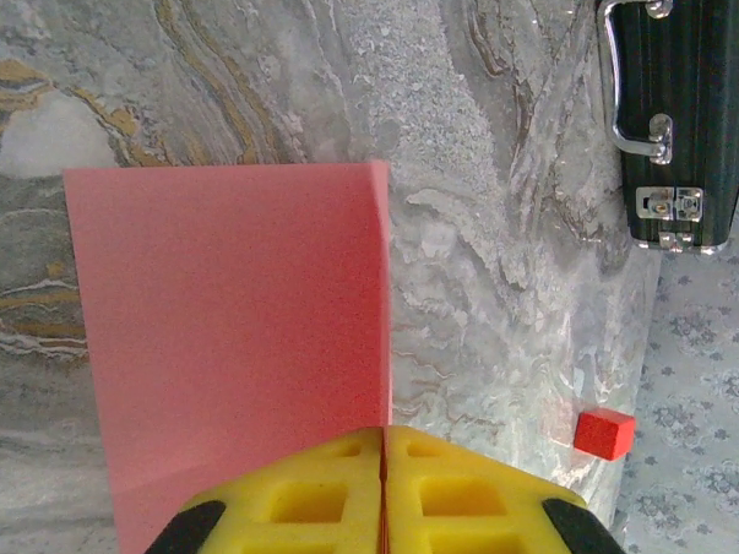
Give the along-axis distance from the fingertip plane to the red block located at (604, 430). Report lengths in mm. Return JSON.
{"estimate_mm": 212}
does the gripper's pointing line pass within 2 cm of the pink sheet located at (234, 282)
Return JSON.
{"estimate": false}
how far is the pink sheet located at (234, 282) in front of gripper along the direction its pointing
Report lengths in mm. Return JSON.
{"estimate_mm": 36}
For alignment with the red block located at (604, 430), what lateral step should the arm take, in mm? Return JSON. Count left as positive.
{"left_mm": -173}
